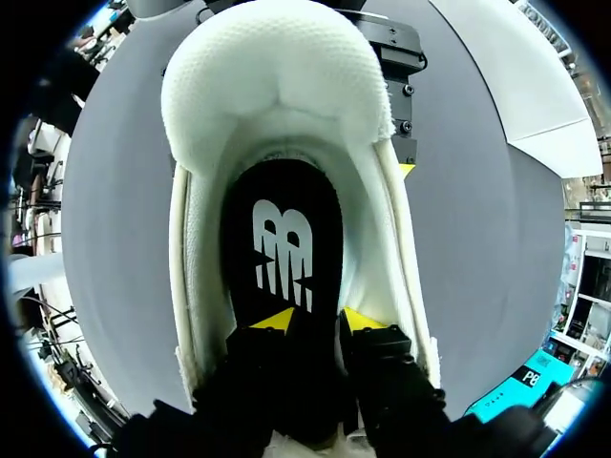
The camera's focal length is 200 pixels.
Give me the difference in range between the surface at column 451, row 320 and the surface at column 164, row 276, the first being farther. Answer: 0.8 in
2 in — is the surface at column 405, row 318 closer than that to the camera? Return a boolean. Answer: False
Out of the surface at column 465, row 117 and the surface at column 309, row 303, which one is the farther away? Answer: The surface at column 465, row 117
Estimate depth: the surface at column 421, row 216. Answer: 5.5 in
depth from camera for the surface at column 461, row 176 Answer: 5.6 in
